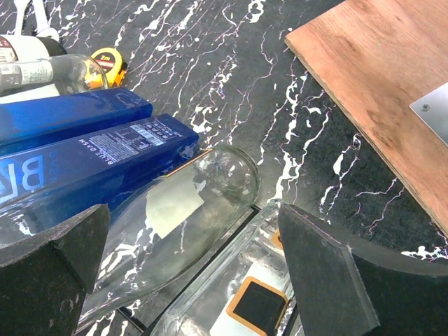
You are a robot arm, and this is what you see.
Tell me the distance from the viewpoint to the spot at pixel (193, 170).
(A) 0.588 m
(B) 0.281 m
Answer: B
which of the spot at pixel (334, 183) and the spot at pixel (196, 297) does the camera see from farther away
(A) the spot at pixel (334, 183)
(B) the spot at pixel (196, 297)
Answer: A
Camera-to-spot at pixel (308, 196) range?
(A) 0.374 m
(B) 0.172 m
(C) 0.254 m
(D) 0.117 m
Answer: A
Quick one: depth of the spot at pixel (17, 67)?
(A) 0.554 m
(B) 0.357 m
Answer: B
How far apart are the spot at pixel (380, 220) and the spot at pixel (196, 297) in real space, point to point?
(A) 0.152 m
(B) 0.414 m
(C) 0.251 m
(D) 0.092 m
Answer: C
